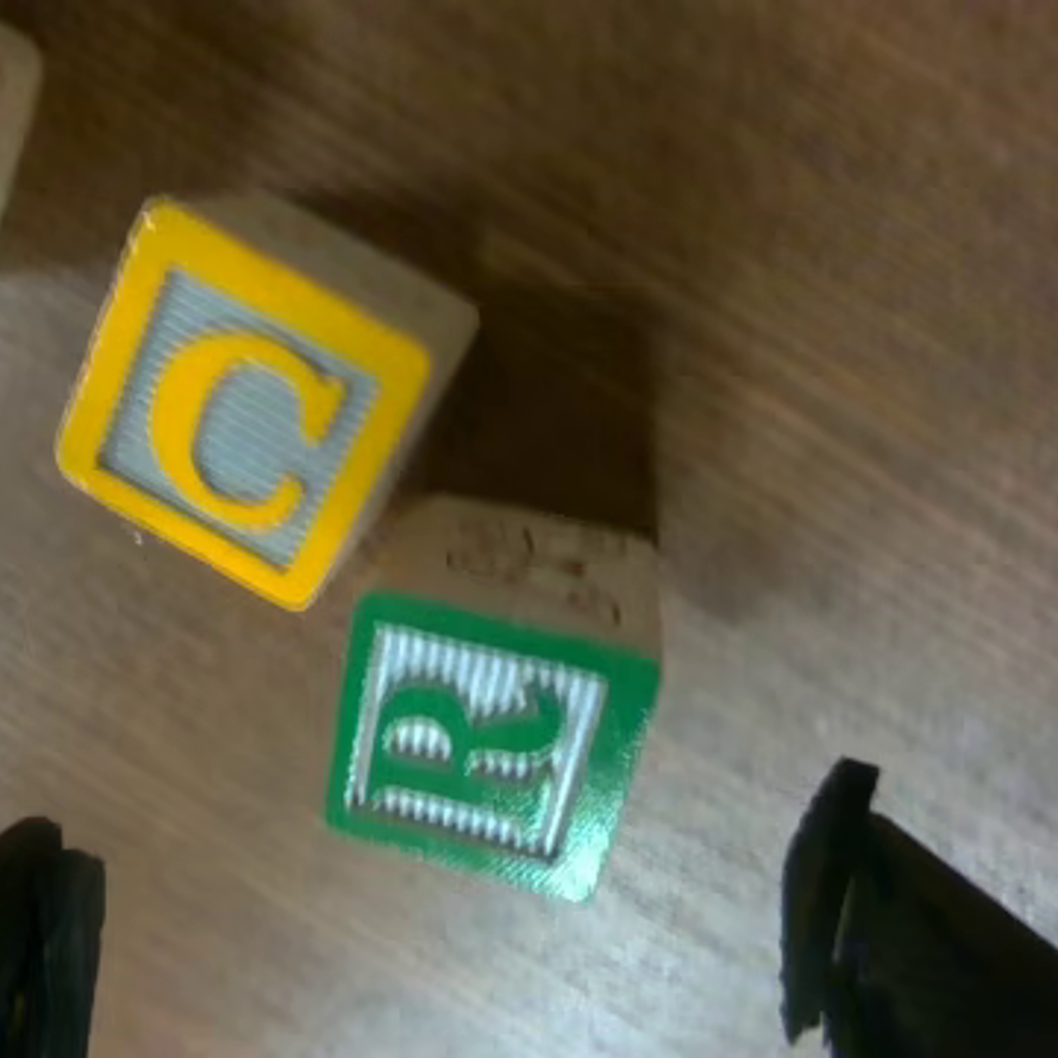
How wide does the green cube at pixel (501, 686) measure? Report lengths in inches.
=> 1.1 inches
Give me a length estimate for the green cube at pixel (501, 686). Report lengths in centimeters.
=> 4.2 centimeters
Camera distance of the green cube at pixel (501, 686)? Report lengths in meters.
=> 0.092 meters
